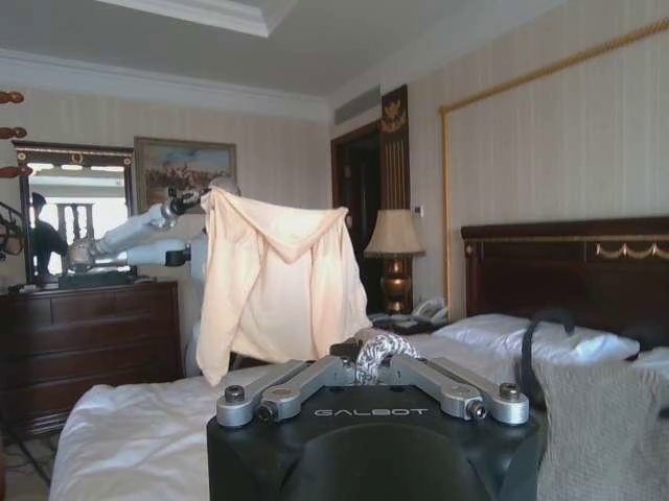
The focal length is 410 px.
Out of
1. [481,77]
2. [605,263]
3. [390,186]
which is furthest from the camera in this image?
[390,186]

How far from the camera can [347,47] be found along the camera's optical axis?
2951 mm

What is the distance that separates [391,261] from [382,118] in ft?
3.960

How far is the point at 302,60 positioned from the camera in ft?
10.234

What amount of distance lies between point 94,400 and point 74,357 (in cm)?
159.4

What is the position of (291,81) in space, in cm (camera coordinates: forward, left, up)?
(357.3, 39.4, 152.0)

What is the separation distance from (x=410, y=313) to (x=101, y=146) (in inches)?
101.73

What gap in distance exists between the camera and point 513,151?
7.518ft

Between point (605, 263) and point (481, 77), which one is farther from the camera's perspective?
point (481, 77)

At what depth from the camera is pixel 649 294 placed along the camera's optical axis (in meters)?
1.708

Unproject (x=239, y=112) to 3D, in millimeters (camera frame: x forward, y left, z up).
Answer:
(3639, 855, 1279)

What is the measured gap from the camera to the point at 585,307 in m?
1.940

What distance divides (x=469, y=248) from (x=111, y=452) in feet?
6.837

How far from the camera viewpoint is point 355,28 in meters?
2.679

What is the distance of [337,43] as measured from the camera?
9.414 ft

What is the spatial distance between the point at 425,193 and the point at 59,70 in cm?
281.0

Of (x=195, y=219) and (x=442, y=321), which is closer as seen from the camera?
(x=442, y=321)

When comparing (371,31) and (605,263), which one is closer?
(605,263)

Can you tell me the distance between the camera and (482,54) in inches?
96.15

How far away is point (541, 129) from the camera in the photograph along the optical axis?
214.4cm

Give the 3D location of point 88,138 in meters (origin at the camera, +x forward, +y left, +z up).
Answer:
(3.075, 1.868, 0.890)

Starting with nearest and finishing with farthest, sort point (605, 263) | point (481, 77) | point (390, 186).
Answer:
point (605, 263) → point (481, 77) → point (390, 186)

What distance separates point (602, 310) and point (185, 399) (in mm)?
1818
